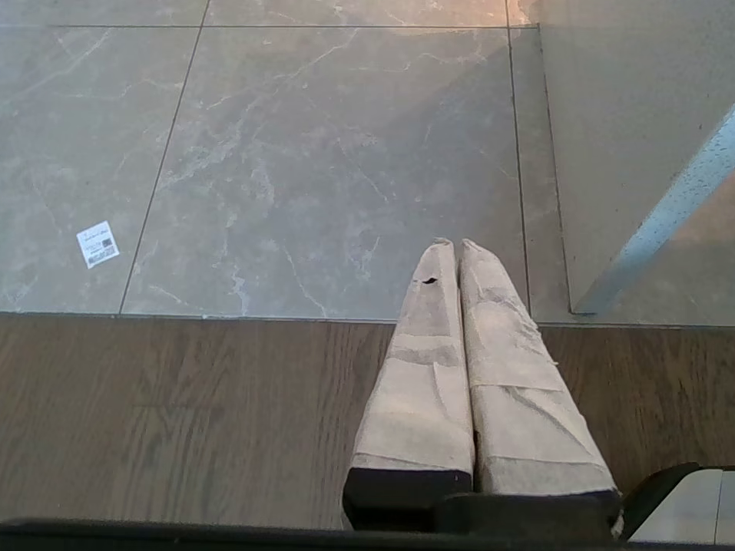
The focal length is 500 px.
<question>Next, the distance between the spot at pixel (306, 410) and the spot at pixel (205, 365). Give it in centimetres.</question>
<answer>16.3 cm</answer>
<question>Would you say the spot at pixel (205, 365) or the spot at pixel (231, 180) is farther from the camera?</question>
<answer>the spot at pixel (231, 180)</answer>
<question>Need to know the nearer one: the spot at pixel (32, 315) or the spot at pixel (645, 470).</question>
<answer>the spot at pixel (645, 470)</answer>
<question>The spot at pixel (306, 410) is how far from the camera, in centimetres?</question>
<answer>69.3 cm</answer>
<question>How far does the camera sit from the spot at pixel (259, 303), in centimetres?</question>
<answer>76.4 cm</answer>
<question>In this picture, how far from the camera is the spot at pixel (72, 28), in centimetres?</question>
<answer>106.1 cm</answer>
